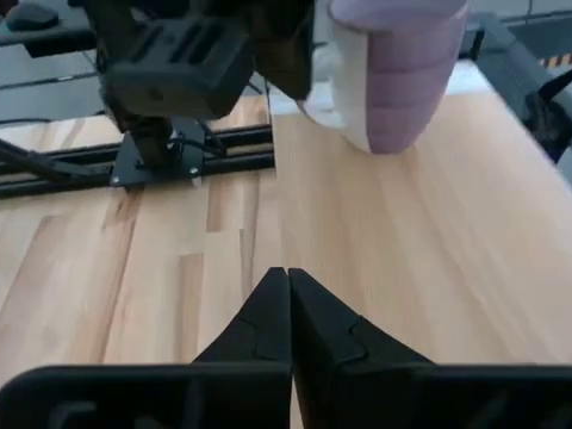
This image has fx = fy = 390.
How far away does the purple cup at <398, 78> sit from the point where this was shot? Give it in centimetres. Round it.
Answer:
Estimated at 25 centimetres.
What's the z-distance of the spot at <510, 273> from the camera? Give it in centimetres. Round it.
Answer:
Maybe 24 centimetres.
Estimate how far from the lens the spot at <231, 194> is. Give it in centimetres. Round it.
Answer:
50 centimetres or so.
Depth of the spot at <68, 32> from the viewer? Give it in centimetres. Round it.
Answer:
Around 78 centimetres.
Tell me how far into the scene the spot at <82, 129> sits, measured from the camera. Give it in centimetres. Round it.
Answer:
Roughly 62 centimetres.
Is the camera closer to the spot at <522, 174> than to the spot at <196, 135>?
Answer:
Yes.
